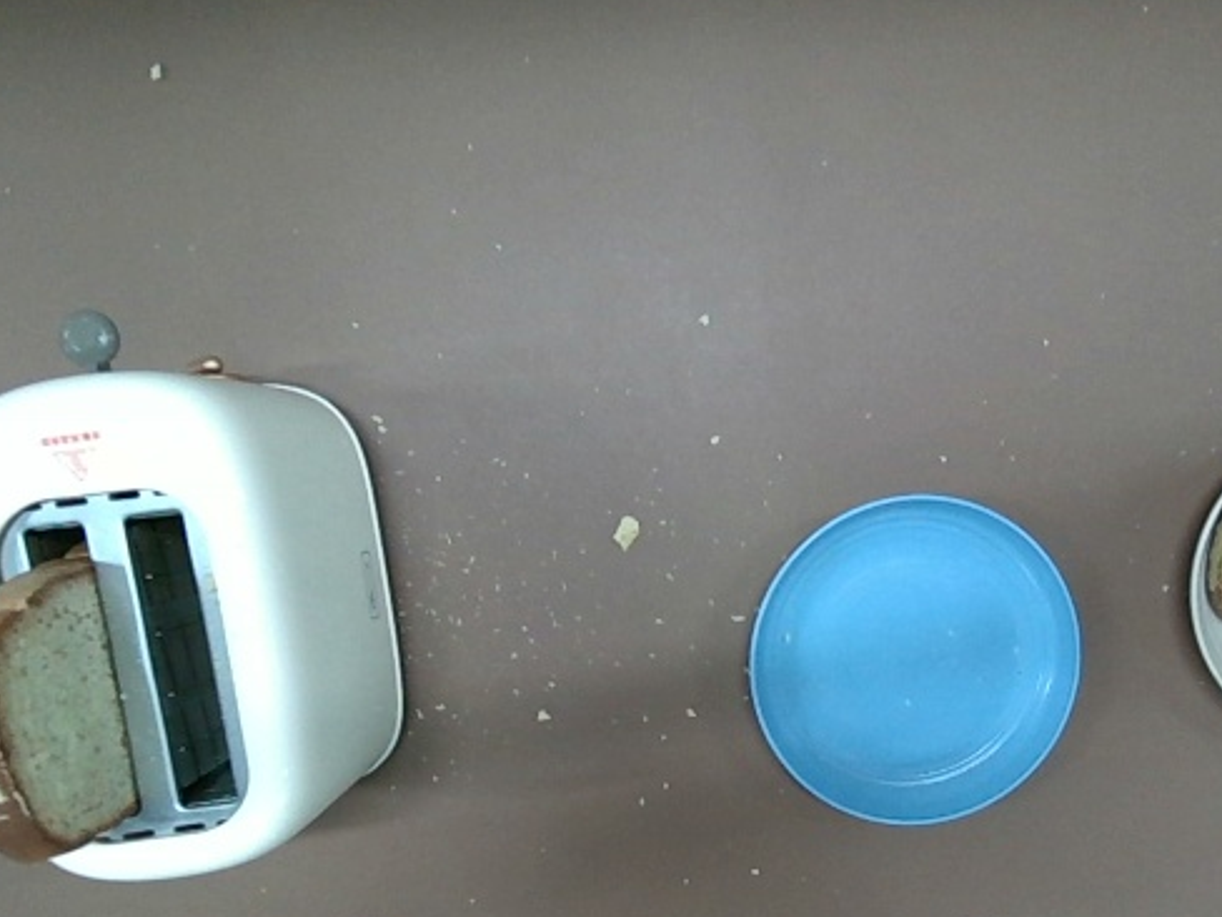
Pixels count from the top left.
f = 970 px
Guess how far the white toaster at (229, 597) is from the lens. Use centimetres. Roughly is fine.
41 cm.
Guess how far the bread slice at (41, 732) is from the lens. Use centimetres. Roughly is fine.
36 cm.
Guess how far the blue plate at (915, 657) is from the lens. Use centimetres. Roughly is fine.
60 cm.
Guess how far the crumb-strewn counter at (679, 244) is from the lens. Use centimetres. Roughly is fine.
56 cm.
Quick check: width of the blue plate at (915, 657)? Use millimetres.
201 mm.
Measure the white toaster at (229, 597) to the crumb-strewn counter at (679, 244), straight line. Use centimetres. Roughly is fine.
31 cm.
